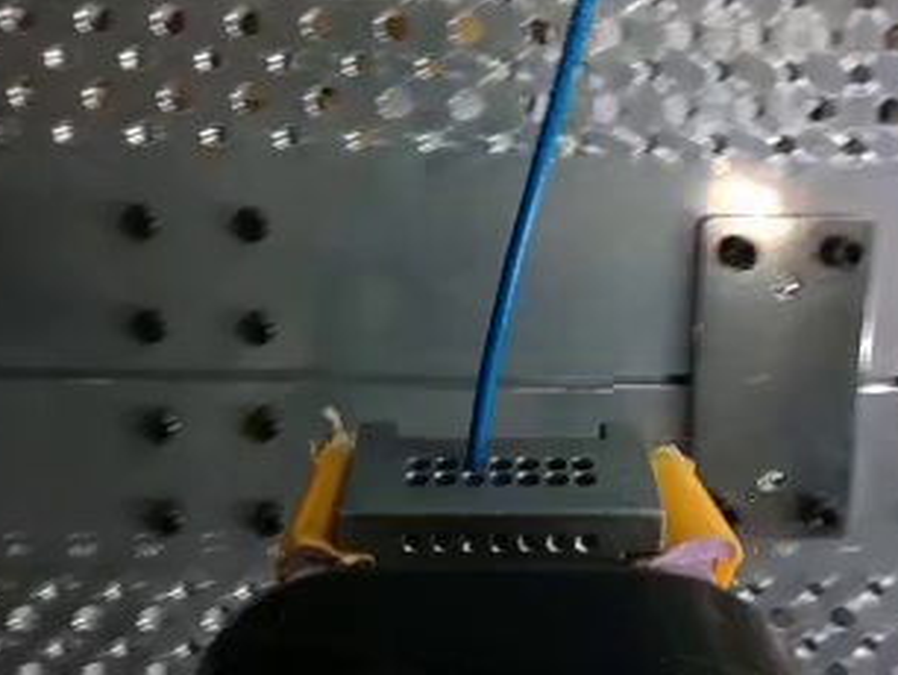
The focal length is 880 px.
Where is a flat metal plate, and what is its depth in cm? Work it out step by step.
Position in the image: (779, 368)
Edge pixels: (766, 538), (786, 216)
Size in pixels = √((786 − 766)² + (538 − 216)²) = 323 px
Actual size ≈ 9.9 cm
Depth = focal length × actual size / size in pixels = 880 × 9.9 / 323 = 27.0 cm
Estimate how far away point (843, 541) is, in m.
0.281
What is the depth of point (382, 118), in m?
0.247
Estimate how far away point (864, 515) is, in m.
0.279
